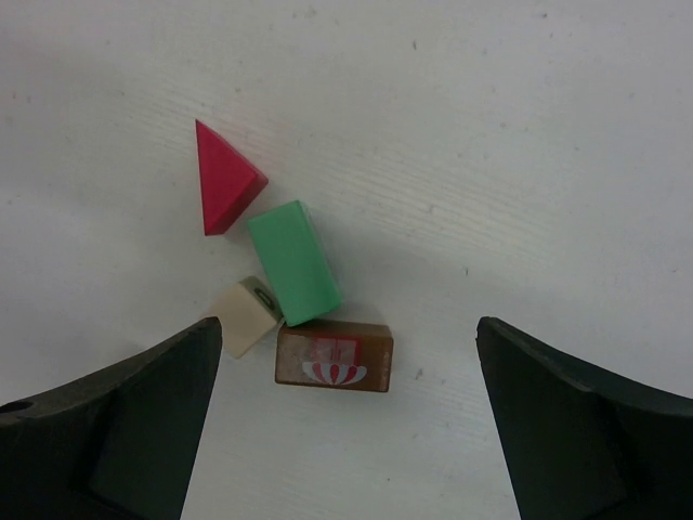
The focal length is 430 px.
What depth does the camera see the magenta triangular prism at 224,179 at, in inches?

8.1

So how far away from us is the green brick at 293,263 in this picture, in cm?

21.2

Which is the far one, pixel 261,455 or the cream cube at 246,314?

pixel 261,455

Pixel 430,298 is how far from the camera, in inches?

9.5

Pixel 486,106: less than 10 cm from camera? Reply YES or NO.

NO

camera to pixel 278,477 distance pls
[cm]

25.3

